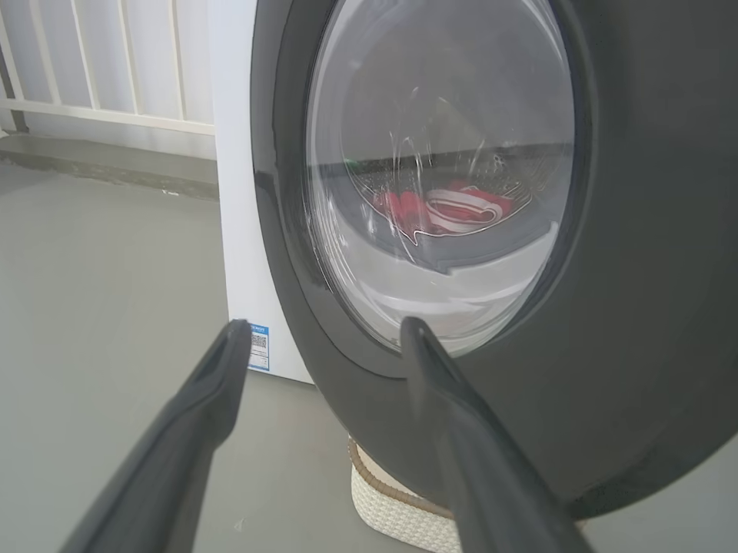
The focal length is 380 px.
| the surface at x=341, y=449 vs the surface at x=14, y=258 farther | The surface at x=14, y=258 |
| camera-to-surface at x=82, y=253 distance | 988 mm |
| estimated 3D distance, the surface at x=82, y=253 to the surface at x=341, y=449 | 942 mm |
